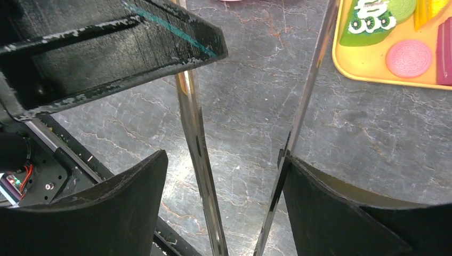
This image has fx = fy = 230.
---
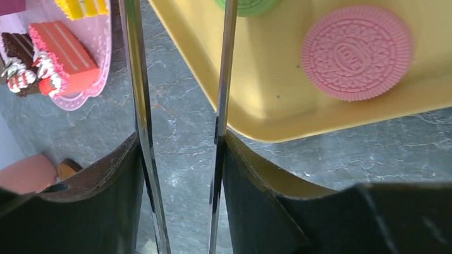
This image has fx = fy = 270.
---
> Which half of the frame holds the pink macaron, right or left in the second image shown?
right
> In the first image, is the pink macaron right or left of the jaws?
right
